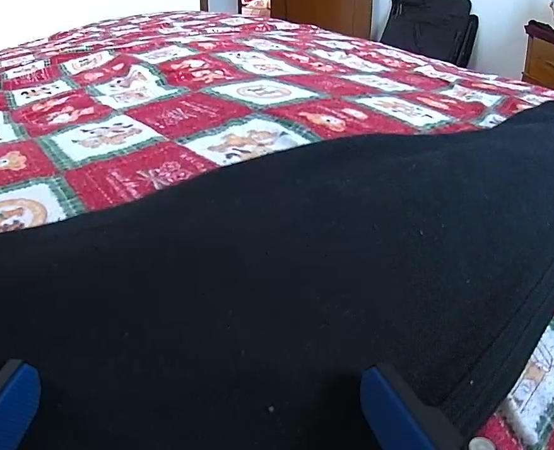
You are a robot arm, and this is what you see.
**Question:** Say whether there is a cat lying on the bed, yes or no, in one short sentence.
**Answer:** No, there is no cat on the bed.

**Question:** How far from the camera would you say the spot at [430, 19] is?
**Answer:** About 1967 millimeters.

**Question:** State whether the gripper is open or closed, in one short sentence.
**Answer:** The gripper is open.

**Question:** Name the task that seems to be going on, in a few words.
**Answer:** Handling or folding dark fabric

